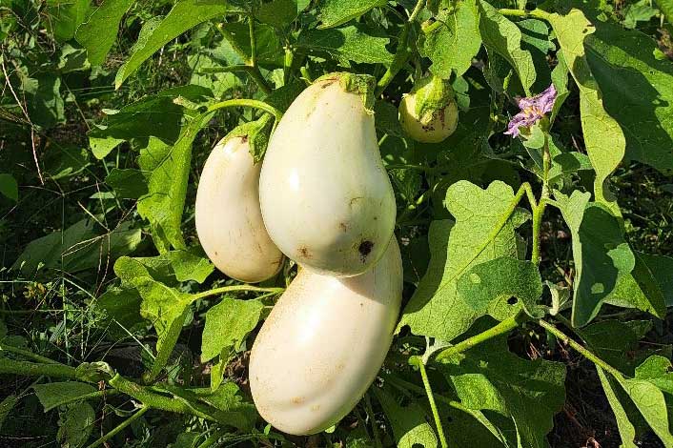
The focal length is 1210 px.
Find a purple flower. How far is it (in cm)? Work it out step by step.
Pixel: (532, 111)
Opposite edges: (505, 133), (555, 89)
Size in pixels = √((555 − 505)² + (133 − 89)²) = 67 px
True size ≈ 4.2 cm
Depth = focal length × true size ÷ size in pixels = 1210 × 4.2 ÷ 67 = 75.9 cm
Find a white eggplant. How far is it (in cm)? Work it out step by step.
Pixel: (328, 182)
Opposite edges: (320, 79), (336, 275)
Size in pixels = √((336 − 320)² + (275 − 79)²) = 197 px
True size ≈ 12.5 cm
Depth = focal length × true size ÷ size in pixels = 1210 × 12.5 ÷ 197 = 76.8 cm
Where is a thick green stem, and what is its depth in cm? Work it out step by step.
Pixel: (152, 397)
Opposite edges: (110, 380), (215, 420)
Size in pixels = √((215 − 110)² + (420 − 380)²) = 112 px
True size ≈ 8.1 cm
Depth = focal length × true size ÷ size in pixels = 1210 × 8.1 ÷ 112 = 87.5 cm
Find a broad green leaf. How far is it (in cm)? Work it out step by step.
Pixel: (589, 100)
Opposite edges: (570, 10), (614, 211)
Size in pixels = √((614 − 570)² + (211 − 10)²) = 206 px
True size ≈ 11.8 cm
Depth = focal length × true size ÷ size in pixels = 1210 × 11.8 ÷ 206 = 69.3 cm
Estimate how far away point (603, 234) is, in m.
0.729
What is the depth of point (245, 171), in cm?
87.1
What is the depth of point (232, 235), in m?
0.883
